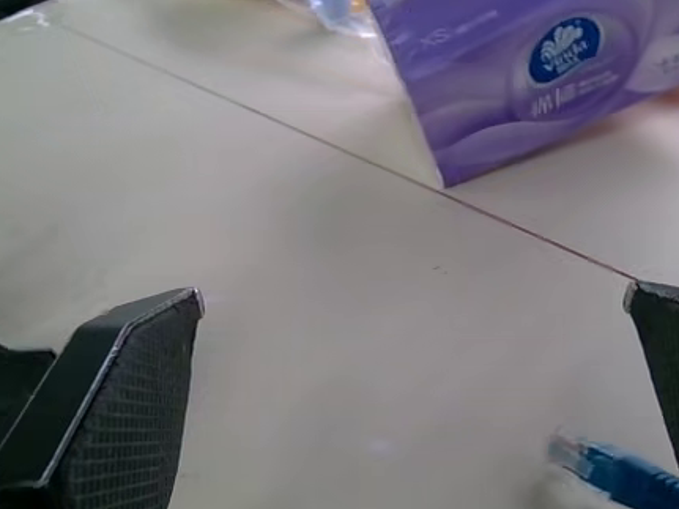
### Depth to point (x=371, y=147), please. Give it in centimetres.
29.9 centimetres

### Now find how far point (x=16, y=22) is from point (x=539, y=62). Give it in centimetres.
48.7 centimetres

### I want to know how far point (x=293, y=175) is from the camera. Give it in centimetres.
29.6 centimetres

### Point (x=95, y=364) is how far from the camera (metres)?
0.070 metres

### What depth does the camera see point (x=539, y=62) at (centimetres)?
24.3 centimetres

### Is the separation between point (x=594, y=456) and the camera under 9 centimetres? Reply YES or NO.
NO

